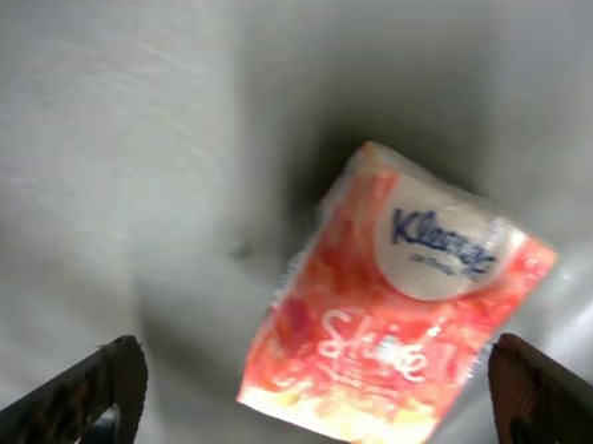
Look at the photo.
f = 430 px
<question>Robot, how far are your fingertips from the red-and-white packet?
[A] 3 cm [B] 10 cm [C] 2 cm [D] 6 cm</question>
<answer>A</answer>
